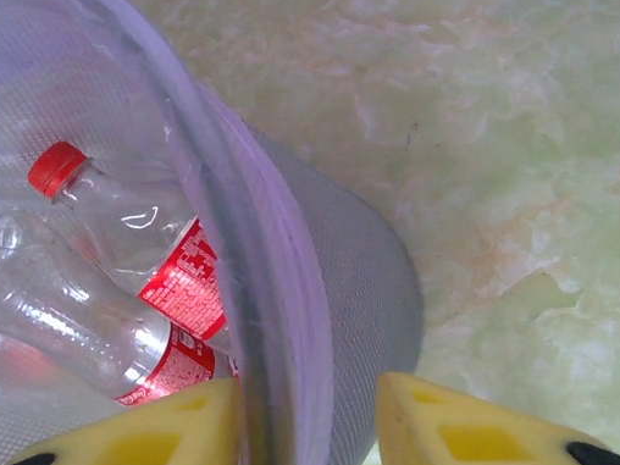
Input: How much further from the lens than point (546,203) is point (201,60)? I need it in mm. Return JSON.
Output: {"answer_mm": 119}
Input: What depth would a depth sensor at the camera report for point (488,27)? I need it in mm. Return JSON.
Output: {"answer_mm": 341}
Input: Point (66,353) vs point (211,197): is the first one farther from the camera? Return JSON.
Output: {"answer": true}
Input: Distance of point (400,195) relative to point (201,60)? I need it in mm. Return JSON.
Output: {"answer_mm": 232}
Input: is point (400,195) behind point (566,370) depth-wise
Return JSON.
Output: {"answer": true}
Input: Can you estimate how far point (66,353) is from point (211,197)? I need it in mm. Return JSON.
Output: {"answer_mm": 237}
